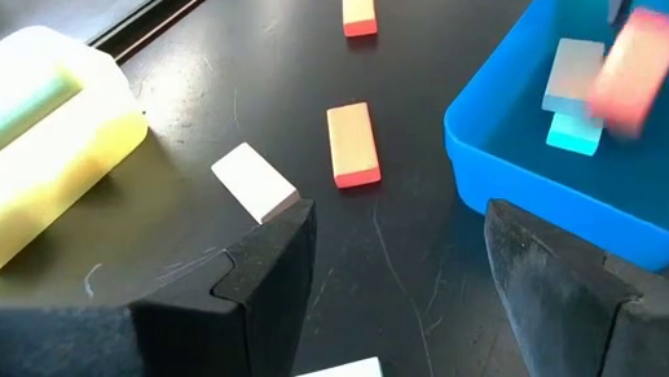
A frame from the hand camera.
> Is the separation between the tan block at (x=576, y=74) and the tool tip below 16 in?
yep
